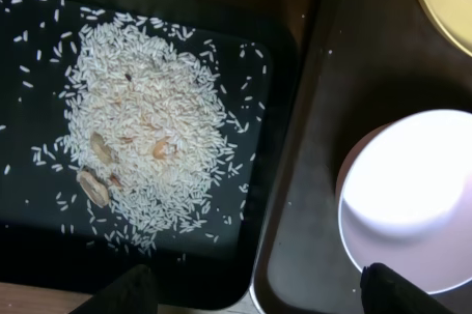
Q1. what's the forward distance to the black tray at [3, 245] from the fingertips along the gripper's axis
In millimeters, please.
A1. 115 millimeters

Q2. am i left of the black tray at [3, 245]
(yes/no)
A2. no

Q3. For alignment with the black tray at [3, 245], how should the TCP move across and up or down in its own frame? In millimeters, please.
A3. left by 179 millimeters, down by 84 millimeters

